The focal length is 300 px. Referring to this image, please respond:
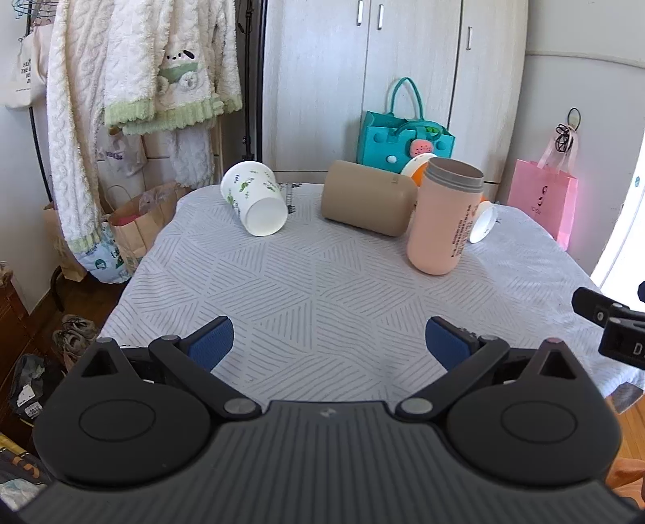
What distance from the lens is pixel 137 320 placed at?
21.9 centimetres

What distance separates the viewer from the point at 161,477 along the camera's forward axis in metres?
0.036

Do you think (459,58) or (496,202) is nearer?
(459,58)

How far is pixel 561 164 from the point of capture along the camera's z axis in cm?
76.4

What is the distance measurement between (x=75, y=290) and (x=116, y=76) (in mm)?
1098

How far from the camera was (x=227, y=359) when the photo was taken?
0.204 meters

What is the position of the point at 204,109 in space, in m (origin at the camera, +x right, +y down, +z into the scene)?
(-0.304, -0.348, 0.653)

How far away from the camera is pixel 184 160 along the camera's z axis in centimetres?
95.2

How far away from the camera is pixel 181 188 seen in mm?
1006

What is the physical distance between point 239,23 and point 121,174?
2.708ft

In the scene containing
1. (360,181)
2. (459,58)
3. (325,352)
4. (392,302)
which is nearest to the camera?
(325,352)

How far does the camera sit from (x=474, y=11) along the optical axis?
0.776 metres

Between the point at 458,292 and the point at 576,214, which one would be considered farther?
the point at 576,214

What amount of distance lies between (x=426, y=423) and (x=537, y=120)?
4.427ft

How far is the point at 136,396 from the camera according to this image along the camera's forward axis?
5.5cm

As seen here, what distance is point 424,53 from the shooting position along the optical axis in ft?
2.882

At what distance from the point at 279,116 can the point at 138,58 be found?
0.583m

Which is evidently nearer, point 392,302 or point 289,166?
point 392,302

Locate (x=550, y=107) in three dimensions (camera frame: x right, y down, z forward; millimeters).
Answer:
(882, -555, 838)

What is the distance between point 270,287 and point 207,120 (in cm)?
67.5

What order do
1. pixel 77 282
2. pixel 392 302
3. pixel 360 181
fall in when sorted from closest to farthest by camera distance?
1. pixel 392 302
2. pixel 360 181
3. pixel 77 282

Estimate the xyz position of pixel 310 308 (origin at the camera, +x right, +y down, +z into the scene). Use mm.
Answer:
(-13, 52, 259)

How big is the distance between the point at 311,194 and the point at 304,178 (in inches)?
26.97
